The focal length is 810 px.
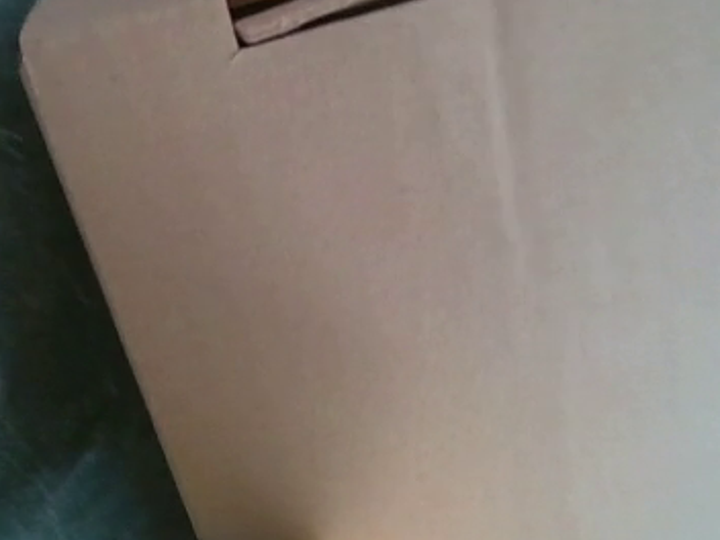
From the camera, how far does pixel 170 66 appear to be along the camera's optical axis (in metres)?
0.07

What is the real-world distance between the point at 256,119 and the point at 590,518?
0.211 ft

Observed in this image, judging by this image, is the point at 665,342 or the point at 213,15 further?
the point at 665,342

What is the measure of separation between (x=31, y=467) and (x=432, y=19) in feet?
0.23

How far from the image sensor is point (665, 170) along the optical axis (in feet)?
0.28

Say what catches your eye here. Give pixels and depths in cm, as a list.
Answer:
- paper box (518, 264): 8.9 cm

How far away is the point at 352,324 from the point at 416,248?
1.0cm

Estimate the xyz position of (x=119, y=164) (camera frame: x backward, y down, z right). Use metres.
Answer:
(-0.074, -0.010, -0.023)

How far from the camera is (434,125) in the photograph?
0.261 ft

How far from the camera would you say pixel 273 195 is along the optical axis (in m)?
0.08

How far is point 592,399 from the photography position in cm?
9.6

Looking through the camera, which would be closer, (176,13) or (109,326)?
(176,13)

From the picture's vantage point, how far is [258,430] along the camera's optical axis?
0.09 m

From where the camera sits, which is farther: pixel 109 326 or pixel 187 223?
pixel 109 326

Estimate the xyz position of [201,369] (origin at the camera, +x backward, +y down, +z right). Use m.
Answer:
(-0.084, 0.011, -0.017)

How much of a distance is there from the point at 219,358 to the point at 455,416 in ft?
0.09

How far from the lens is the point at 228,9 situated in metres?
0.07

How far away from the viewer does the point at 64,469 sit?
101 millimetres
